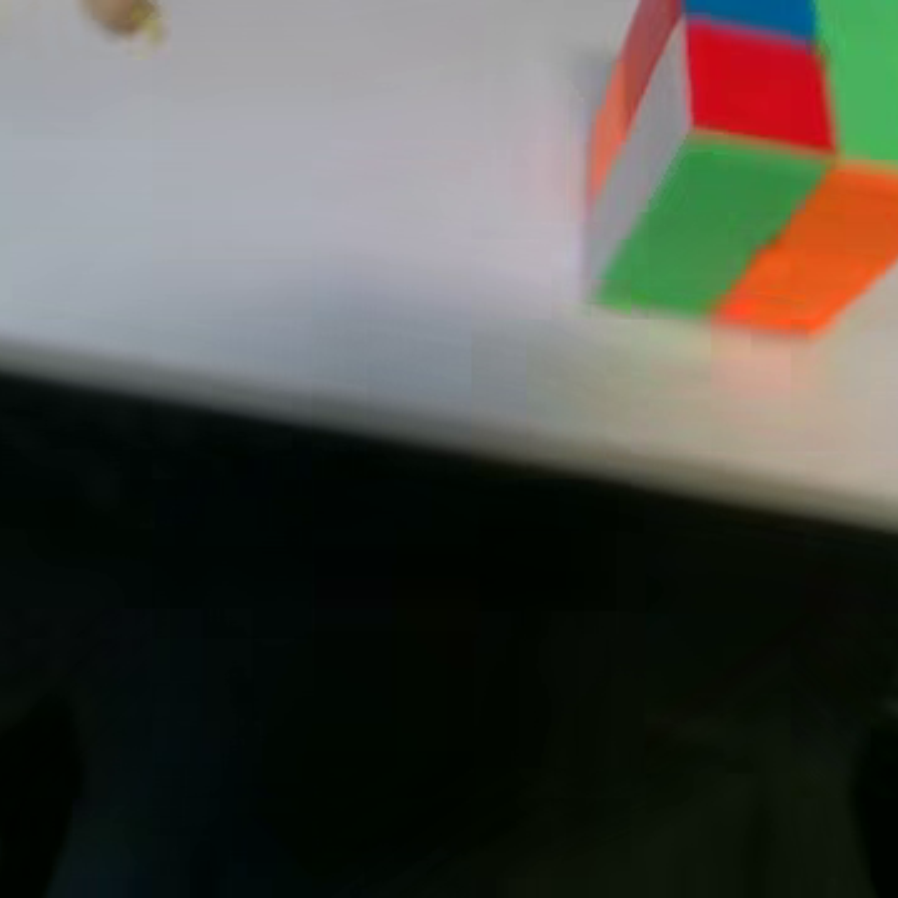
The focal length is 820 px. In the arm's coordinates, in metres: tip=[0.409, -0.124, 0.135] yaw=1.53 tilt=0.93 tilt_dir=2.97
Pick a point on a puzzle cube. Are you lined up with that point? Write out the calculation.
Puzzle cube: at (779, 153)
Spot straight below the gripper: (388, 766)
Error right in the image ≈ 0.045 m
Error up in the image ≈ 0.083 m
Image right, in the arm's axes = (cos(yaw), sin(yaw)) = (cos(1.53), sin(1.53)) = (0.041, 0.999)
Image up, in the arm's axes = (-sin(yaw), cos(yaw)) = (-0.999, 0.041)
Move = error right × image right + error up × image up = 0.045 × (0.041, 0.999) + 0.083 × (-0.999, 0.041) = (-0.081, 0.048) m
Target = tip + move = (0.409, -0.124) + (-0.081, 0.048) = (0.328, -0.076) m
Length of the move = √((-0.081)² + 0.048²) = 0.094 m
Lined up (within 0.02 m)? 0.094 ≥ 0.02, so no
